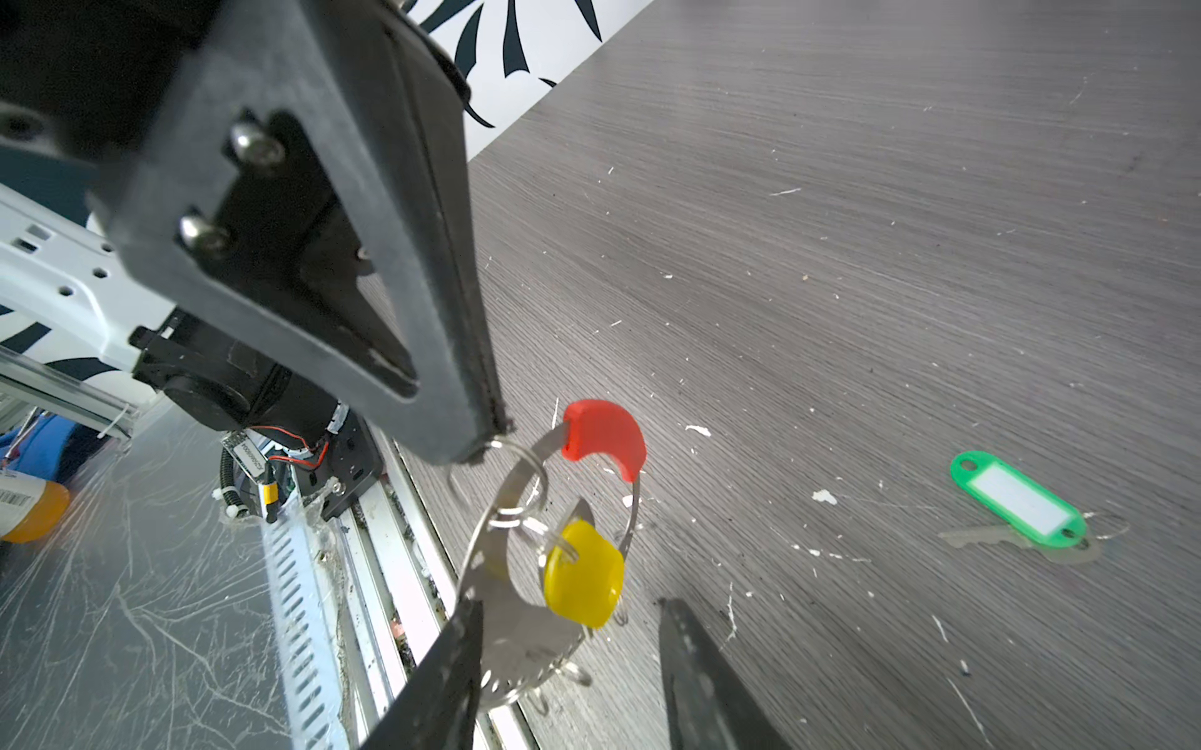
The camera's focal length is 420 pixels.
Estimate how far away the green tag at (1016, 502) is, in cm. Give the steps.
Real span ≈ 2.2 cm
Endpoints: (1005, 519), (1031, 480)
Span in the image = √((1031 − 1005)² + (519 − 480)²) = 47 px
Distance = focal length × real span / span in the image = 420 × 2.2 / 47 = 19.7 cm
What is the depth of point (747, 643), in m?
0.204
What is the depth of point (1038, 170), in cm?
27.5
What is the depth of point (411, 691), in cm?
6.7
